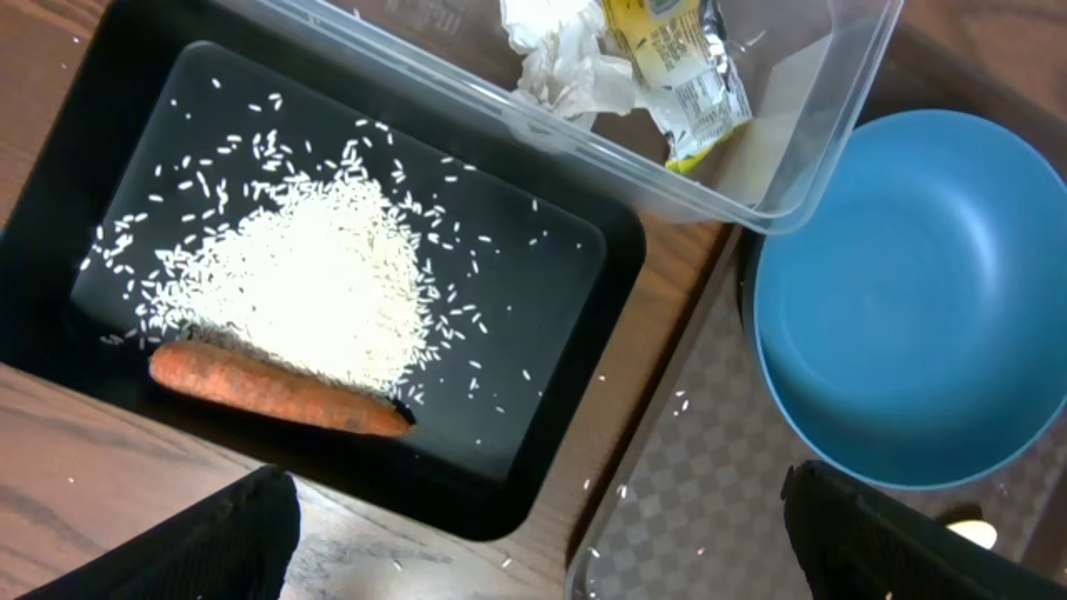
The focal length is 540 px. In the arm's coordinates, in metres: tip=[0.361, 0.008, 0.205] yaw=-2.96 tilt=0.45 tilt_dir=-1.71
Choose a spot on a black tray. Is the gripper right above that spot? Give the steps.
Black tray: pixel (457, 482)
Spot straight below the gripper: (478, 350)
Offset right in the image ≈ -0.011 m
Offset up in the image ≈ -0.074 m
Image right, in the arm's axes = (cos(yaw), sin(yaw)) = (cos(-2.96), sin(-2.96)) = (-0.984, -0.181)
Image up, in the arm's axes = (-sin(yaw), cos(yaw)) = (0.181, -0.984)
Move = offset right × image right + offset up × image up = -0.011 × (-0.984, -0.181) + (-0.074) × (0.181, -0.984) = (-0.003, 0.075) m
Target = tip + move = (0.361, 0.008) + (-0.003, 0.075) = (0.358, 0.083) m
Distance to move = √((-0.003)² + 0.075²) = 0.075 m
Lined up (within 0.02 m)? 0.075 ≥ 0.02, so no
